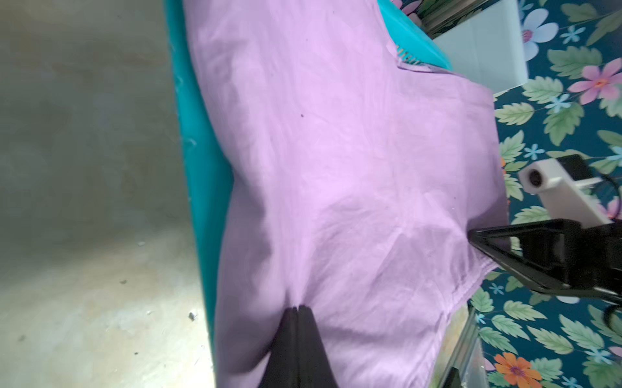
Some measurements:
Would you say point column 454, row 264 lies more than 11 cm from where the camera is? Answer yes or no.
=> yes
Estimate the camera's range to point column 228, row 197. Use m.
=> 0.078
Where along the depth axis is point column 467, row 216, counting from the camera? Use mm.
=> 240
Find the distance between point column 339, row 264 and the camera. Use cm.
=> 12.3
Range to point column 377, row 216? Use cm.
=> 15.1
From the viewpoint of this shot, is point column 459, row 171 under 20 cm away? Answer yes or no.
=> no
